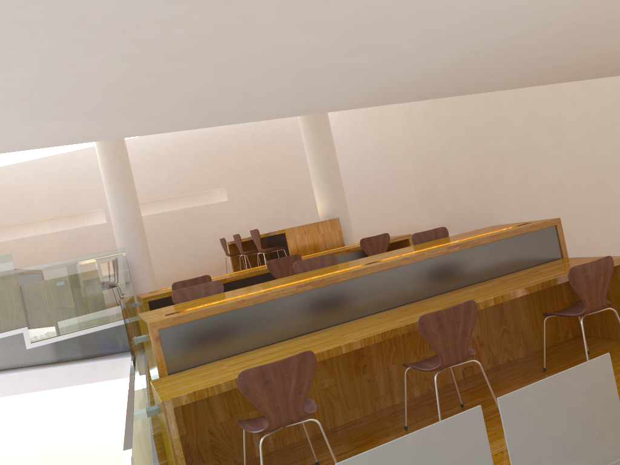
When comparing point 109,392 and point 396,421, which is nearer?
point 396,421

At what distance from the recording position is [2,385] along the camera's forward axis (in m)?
5.33

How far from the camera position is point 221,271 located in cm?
1006

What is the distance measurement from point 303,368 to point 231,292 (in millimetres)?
1461

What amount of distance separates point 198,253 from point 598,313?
7.30 metres

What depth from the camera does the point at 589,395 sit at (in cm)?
165

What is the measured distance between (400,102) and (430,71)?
29cm

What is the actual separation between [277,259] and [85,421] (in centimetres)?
571

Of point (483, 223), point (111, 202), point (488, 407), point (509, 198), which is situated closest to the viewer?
point (488, 407)

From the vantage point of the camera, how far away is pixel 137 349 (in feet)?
11.1

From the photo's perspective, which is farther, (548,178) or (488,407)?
(548,178)

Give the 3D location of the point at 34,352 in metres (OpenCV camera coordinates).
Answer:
(-2.93, 1.27, 5.71)

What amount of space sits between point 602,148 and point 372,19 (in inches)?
210

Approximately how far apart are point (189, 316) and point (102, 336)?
11.2ft

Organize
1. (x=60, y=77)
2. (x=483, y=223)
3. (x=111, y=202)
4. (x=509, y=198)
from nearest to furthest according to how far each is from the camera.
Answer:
(x=60, y=77), (x=509, y=198), (x=483, y=223), (x=111, y=202)

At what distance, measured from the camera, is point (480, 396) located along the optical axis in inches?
132

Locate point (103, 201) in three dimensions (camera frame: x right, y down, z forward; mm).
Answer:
(-3599, -534, 9374)

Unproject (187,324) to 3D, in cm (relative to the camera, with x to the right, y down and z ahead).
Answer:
(-71, 53, 311)

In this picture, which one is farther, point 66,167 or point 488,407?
point 66,167

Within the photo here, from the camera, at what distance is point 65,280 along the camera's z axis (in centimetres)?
569

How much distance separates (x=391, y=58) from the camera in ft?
3.48

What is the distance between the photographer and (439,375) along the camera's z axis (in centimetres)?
366

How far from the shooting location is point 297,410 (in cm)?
251
